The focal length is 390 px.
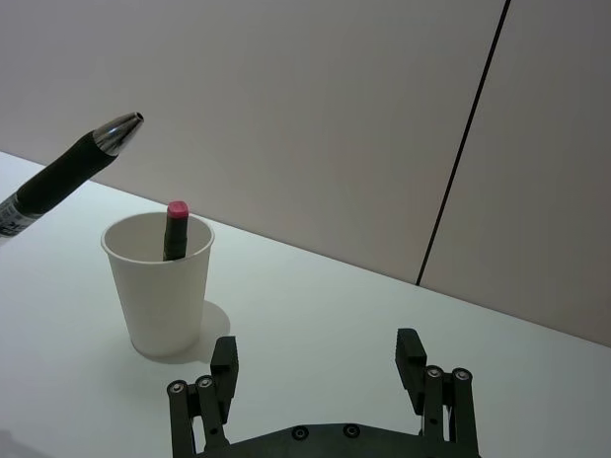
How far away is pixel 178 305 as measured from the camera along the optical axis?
12.63 inches

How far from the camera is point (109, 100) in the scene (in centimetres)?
56.6

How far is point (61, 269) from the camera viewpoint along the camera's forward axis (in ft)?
1.471

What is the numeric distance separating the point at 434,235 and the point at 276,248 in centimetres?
20.9

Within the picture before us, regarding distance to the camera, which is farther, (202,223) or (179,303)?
(202,223)

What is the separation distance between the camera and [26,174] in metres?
0.634

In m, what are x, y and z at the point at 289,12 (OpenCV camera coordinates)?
(-0.017, -0.237, 0.423)

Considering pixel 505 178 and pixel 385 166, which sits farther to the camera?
pixel 385 166

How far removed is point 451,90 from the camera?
1.282 ft

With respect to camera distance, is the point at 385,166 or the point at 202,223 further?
the point at 385,166

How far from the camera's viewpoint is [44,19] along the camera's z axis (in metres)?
0.547

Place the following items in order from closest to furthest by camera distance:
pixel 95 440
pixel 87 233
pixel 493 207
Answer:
pixel 95 440 < pixel 493 207 < pixel 87 233

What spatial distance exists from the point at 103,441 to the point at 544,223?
1.480ft

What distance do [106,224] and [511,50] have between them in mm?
529

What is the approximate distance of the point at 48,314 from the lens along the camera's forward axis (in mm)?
386

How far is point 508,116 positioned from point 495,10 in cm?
9.7

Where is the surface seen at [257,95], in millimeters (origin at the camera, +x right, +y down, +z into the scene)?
(-59, -164, 478)

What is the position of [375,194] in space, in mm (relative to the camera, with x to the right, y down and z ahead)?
(85, -41, 470)

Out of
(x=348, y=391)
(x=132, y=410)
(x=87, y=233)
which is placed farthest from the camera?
(x=87, y=233)

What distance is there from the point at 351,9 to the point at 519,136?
214mm

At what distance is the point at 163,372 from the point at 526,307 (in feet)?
1.327

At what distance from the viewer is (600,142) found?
0.356 metres

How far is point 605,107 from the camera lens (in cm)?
34.3
